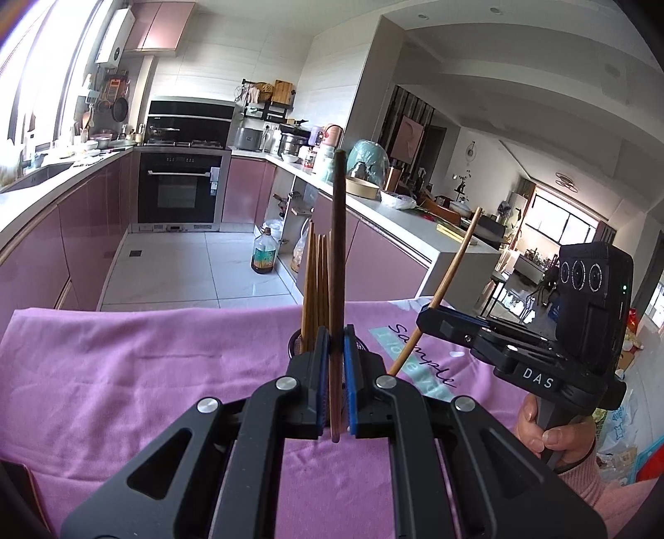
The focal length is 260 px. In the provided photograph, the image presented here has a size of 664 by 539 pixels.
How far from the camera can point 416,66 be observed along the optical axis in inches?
86.02

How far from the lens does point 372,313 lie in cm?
49.7

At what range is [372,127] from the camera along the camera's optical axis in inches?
68.62

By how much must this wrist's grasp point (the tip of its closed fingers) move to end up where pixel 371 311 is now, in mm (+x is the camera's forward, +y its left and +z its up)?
(371, -76, -53)

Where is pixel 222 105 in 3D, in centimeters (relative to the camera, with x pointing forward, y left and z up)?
(197.4, 109.9, 160.9)

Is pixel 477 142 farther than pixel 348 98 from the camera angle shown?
Yes

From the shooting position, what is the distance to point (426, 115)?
3387 millimetres

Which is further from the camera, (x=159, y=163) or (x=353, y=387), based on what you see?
(x=159, y=163)

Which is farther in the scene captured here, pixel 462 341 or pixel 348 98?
pixel 348 98

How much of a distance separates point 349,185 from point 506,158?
19.064ft

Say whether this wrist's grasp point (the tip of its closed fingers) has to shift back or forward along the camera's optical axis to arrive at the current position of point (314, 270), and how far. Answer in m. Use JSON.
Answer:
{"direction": "forward", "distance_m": 0.144}

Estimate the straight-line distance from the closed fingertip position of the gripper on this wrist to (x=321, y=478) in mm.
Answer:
199

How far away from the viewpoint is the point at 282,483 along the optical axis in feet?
0.601

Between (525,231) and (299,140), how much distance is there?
566.9cm

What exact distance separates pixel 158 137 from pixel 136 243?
37.59 inches

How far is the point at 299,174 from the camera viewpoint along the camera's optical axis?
59.95 inches

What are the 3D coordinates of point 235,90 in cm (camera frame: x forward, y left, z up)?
(202.8, 101.2, 183.8)

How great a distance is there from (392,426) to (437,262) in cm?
76.6

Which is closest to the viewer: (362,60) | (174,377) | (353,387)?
(353,387)

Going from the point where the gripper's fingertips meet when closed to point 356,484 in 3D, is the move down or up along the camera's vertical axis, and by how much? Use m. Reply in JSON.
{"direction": "down", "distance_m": 0.197}

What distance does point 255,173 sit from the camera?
7.012 feet

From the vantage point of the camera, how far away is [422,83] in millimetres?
2543

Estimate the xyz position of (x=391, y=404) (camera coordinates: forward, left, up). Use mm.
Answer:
(70, -18, -43)

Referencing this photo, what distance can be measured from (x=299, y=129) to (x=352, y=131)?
46.6 cm

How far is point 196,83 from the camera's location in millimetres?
1763

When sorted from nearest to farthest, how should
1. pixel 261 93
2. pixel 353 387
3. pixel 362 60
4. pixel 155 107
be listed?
pixel 353 387 → pixel 362 60 → pixel 155 107 → pixel 261 93

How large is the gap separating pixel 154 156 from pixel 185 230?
2.491 feet
